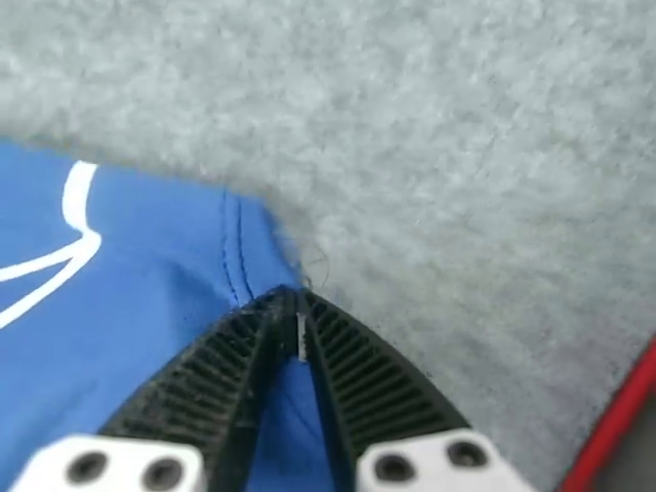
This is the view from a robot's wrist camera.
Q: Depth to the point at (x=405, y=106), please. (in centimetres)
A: 12.1 cm
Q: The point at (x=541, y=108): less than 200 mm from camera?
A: yep
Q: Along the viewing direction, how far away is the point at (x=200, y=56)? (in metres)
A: 0.117 m
